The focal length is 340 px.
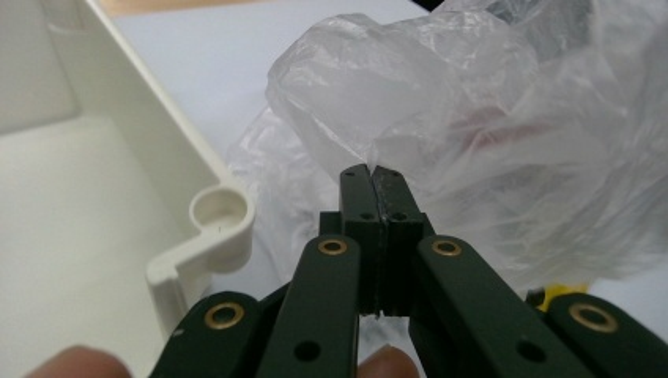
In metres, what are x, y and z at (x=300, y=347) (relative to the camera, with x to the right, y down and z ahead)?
(-0.005, 0.023, 0.050)

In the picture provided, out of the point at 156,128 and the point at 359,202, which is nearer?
the point at 359,202

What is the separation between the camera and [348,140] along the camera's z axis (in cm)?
14.7

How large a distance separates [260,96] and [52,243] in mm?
165

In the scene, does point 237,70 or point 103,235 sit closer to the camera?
point 103,235

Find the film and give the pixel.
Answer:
(489, 118)

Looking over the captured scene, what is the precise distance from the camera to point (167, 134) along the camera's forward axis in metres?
0.135

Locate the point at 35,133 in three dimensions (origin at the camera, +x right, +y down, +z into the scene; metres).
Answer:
(-0.179, -0.034, 0.204)

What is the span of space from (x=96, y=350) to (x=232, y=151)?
0.136 meters

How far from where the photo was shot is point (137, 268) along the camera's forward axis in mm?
164

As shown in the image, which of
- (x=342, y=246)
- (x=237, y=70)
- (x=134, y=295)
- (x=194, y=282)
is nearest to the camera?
(x=342, y=246)

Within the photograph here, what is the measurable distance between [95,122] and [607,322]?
0.862 ft

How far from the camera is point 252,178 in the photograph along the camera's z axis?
0.209m

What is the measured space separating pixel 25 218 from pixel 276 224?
0.406 feet

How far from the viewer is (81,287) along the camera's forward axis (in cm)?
15.4

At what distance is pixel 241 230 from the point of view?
100mm

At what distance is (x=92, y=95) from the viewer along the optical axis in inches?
8.26

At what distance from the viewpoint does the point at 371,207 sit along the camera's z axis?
90 mm
